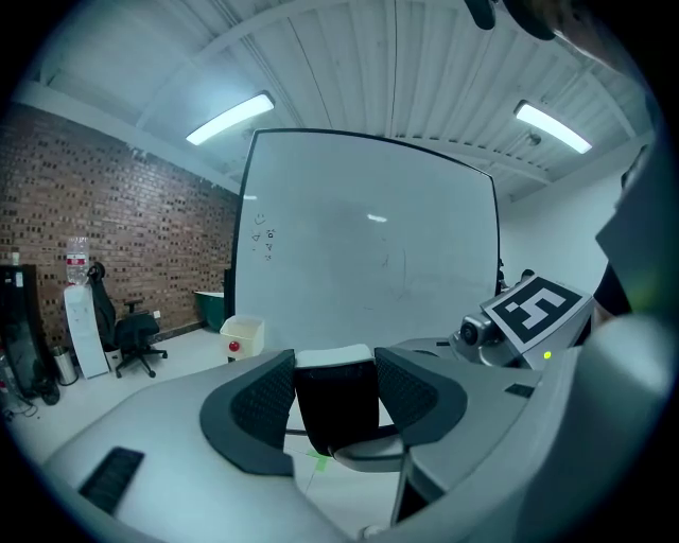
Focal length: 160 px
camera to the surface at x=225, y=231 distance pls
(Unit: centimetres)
260.8
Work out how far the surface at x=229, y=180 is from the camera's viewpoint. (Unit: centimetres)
252.9
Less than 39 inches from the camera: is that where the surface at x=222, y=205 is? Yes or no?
No
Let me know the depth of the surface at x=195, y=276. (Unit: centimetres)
203.3
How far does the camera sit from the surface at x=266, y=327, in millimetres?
515
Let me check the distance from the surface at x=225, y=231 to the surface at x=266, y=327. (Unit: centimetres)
292.5
